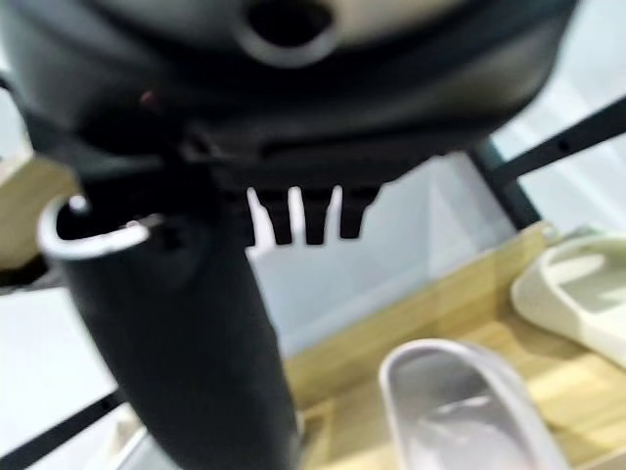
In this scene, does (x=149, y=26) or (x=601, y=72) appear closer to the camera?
(x=149, y=26)

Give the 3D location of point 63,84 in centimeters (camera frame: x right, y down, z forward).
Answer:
(-3.7, -2.4, 4.3)

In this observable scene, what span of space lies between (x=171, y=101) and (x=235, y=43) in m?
0.014

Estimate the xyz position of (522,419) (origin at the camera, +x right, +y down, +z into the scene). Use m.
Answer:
(0.133, 0.108, 0.182)

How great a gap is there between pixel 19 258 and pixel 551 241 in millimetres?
574

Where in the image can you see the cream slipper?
(576, 289)

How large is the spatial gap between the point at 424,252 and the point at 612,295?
20.2cm

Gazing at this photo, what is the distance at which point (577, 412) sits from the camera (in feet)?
0.638

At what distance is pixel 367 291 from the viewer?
1.397 ft

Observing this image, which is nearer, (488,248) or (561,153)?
(561,153)

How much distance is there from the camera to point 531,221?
356mm

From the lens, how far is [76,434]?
0.294 m

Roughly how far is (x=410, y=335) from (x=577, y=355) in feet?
0.538

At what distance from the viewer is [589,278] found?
23.9 cm

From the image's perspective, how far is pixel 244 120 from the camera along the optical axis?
4.9 cm

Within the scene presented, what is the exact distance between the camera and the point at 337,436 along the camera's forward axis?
1.045 ft

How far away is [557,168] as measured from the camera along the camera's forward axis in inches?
14.60

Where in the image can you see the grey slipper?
(461,410)
